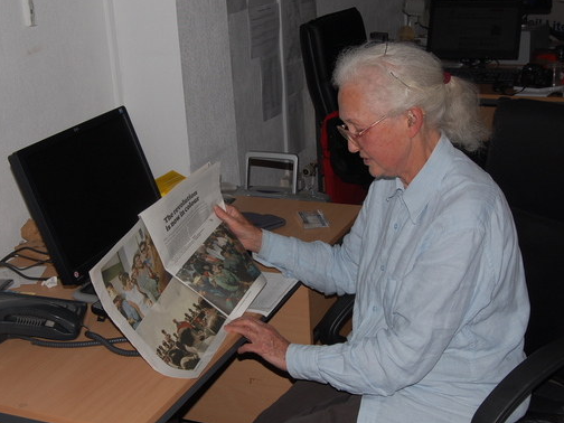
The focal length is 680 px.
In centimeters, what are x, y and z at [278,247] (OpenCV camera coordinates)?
(-1, 9, 160)

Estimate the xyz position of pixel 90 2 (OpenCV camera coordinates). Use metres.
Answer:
(-0.57, -0.62, 2.01)

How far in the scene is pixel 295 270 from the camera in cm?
160

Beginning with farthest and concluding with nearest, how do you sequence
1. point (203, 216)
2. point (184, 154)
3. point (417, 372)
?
1. point (184, 154)
2. point (203, 216)
3. point (417, 372)

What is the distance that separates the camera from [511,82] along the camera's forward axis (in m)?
3.26

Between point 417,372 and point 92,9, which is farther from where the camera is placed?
point 92,9

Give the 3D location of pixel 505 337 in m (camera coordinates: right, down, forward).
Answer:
(0.42, 0.23, 1.28)

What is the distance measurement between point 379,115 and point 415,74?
0.10m

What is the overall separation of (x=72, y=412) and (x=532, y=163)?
103 centimetres

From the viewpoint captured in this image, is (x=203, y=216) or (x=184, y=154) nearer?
(x=203, y=216)

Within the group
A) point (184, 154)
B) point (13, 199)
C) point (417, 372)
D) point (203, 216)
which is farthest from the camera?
point (184, 154)

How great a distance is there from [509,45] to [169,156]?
2.06 m

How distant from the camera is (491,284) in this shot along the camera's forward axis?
1199 mm

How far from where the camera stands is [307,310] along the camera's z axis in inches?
67.6

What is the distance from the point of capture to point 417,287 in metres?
1.18

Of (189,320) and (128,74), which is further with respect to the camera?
(128,74)

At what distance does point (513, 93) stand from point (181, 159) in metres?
1.73

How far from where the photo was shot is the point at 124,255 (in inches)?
49.5

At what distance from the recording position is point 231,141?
7.92 ft

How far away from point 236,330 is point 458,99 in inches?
24.6

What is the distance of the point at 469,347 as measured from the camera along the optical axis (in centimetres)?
125

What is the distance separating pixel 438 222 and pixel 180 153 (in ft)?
3.74

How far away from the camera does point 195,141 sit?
2.18 meters
